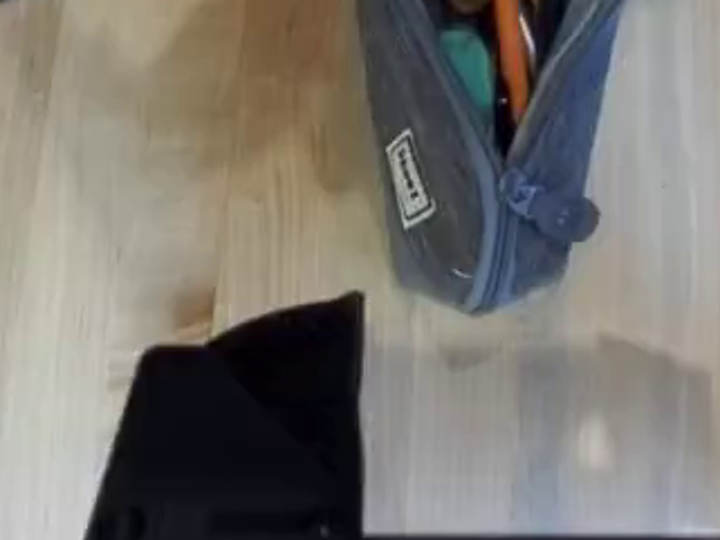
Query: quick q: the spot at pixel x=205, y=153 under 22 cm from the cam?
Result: no
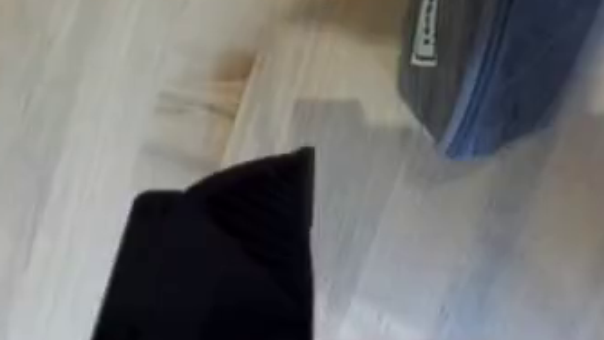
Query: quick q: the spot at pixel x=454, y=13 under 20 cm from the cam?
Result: no
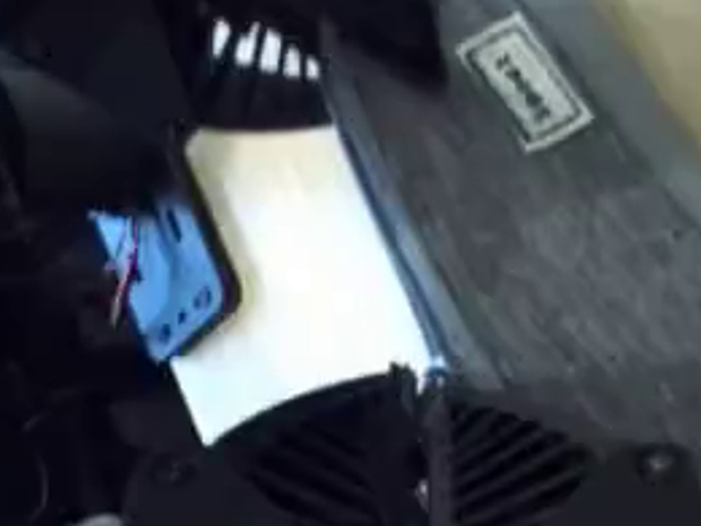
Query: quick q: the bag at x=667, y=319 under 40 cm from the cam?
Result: yes
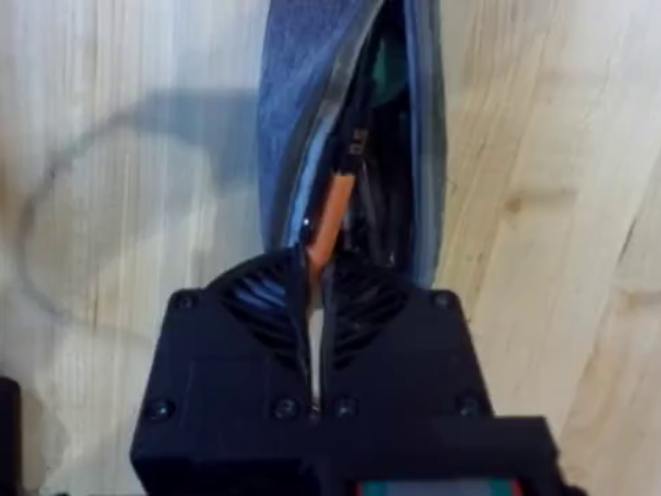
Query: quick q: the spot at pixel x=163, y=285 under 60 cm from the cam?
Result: yes
